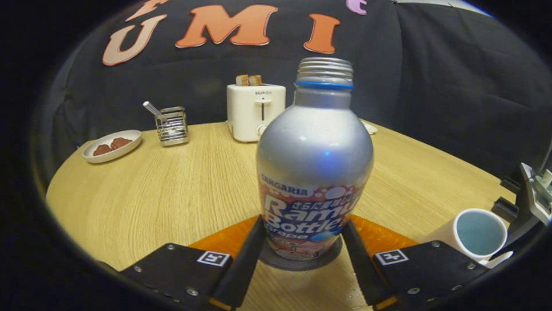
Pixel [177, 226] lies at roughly 16 cm from the camera.
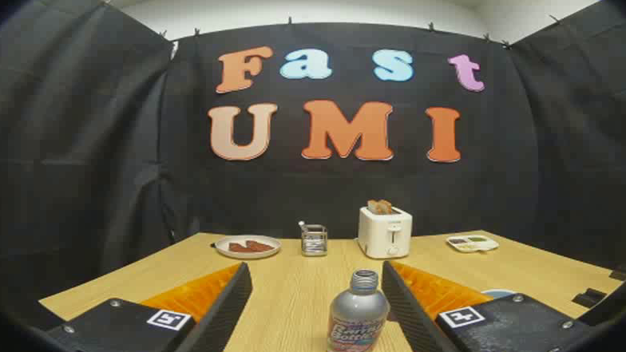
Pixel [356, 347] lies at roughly 24 cm from the camera.
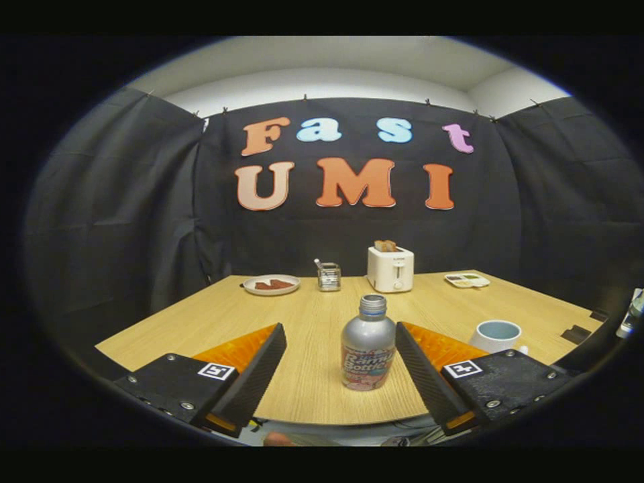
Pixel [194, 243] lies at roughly 90 cm from the camera.
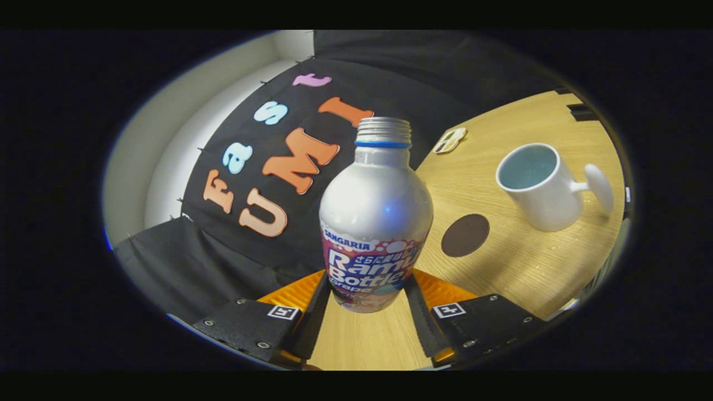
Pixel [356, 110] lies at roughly 63 cm from the camera.
